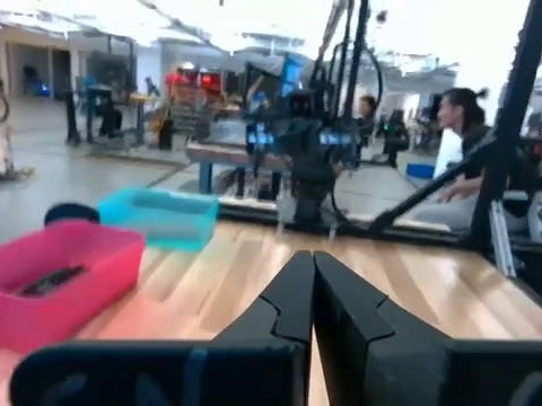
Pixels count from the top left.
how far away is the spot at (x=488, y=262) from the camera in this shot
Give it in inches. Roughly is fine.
28 inches
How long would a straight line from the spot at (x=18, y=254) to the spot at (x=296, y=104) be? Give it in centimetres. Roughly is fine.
45 centimetres
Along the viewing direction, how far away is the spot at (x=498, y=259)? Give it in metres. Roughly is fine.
0.68 metres
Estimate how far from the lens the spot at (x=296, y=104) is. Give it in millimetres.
613 millimetres
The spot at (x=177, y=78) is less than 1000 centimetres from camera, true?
yes
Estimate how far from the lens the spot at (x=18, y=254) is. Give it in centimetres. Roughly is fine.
44 centimetres
